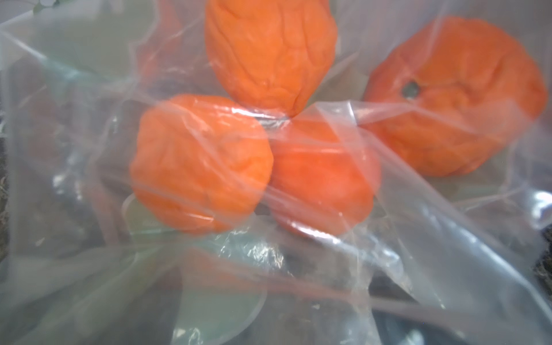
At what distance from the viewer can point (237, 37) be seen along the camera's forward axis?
8.4 cm

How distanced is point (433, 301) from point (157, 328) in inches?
6.57

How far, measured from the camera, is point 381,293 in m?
0.085

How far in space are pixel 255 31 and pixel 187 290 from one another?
146 mm

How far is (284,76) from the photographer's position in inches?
3.74

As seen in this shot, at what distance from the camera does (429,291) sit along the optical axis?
0.133 meters

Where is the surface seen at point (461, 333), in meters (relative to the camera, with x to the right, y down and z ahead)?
(0.123, 0.099, 0.126)

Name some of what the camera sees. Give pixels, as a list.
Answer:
- oranges (202, 161)

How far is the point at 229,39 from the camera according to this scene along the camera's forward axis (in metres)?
0.085

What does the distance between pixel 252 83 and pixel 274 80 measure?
1.1 cm

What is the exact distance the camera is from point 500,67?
0.284 feet

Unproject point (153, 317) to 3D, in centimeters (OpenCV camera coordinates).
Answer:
(-4.8, 5.4, 7.7)

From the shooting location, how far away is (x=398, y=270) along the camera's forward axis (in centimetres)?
13.4

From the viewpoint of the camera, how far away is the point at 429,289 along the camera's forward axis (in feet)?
0.436
